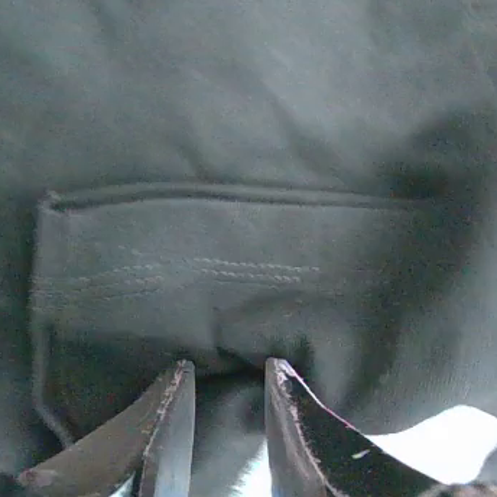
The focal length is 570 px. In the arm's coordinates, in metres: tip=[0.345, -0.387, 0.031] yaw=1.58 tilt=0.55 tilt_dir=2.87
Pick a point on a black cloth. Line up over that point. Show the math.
Black cloth: at (411, 156)
Where the gripper would land: (225, 366)
Offset right in the image ≈ 0.048 m
Offset up in the image ≈ 0.054 m
Image right, in the arm's axes = (cos(yaw), sin(yaw)) = (cos(1.58), sin(1.58)) = (-0.009, 1.000)
Image up, in the arm's axes = (-sin(yaw), cos(yaw)) = (-1.000, -0.009)
Move = offset right × image right + offset up × image up = 0.048 × (-0.009, 1.000) + 0.054 × (-1.000, -0.009) = (-0.054, 0.048) m
Goal = tip + move = (0.345, -0.387) + (-0.054, 0.048) = (0.291, -0.339) m
Length of the move = √((-0.054)² + 0.048²) = 0.072 m
Already lined up (within 0.02 m)? 0.072 ≥ 0.02, so no
